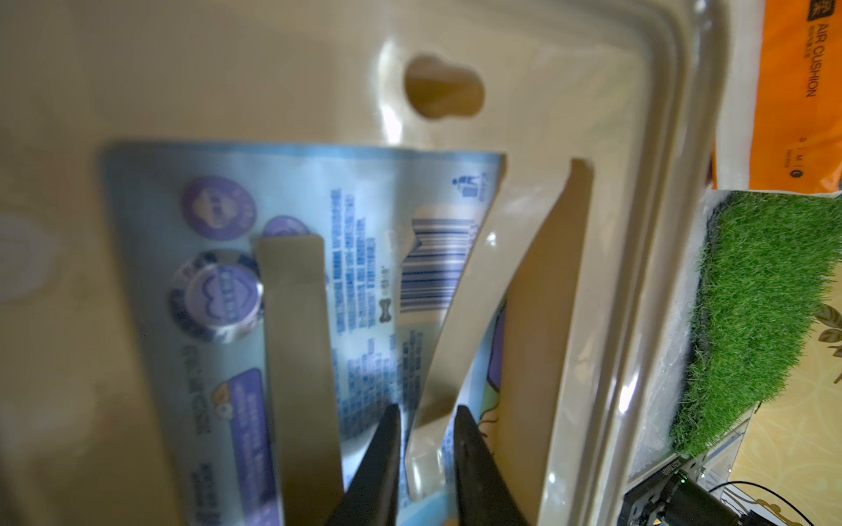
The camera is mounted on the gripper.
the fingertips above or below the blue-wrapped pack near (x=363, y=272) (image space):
below
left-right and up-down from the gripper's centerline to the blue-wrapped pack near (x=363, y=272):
0.6 inches to the left, 1.9 inches up
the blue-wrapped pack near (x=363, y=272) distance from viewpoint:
3.1 inches
